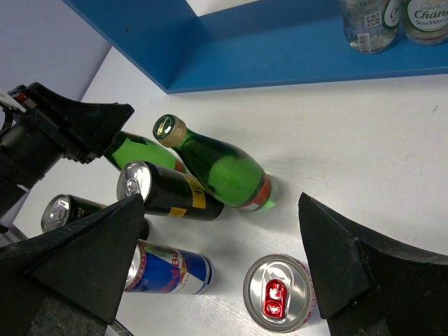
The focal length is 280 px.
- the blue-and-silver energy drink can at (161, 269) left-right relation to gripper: left
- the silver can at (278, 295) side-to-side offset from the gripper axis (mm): 40 right
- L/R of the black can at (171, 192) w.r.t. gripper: left
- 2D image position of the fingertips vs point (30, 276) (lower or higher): higher
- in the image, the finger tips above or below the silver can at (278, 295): above
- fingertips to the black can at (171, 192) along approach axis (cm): 9.0
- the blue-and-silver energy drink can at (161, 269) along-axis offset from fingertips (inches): 0.8
